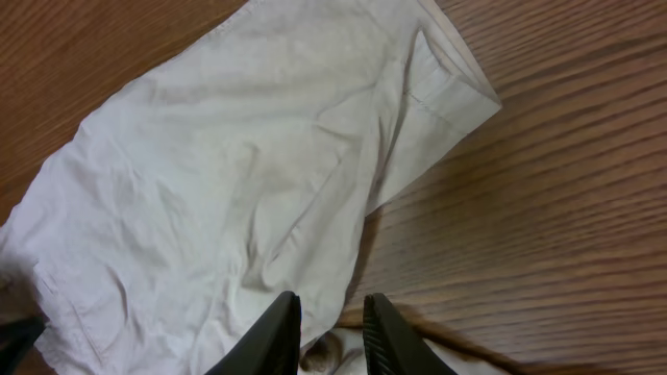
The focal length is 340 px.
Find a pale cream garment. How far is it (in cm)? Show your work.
Position in the image: (189, 214)
Edges: (161, 65), (336, 320)
Size in the image = sqrt((336 - 161)^2 + (320 - 65)^2) = 309 px
Real size: about 26.1 cm
Distance = focal length * real size / size in the image = 340 * 26.1 / 309 = 28.7 cm
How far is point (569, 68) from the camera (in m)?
0.205
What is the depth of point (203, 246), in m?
0.305
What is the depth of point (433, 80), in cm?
22.9
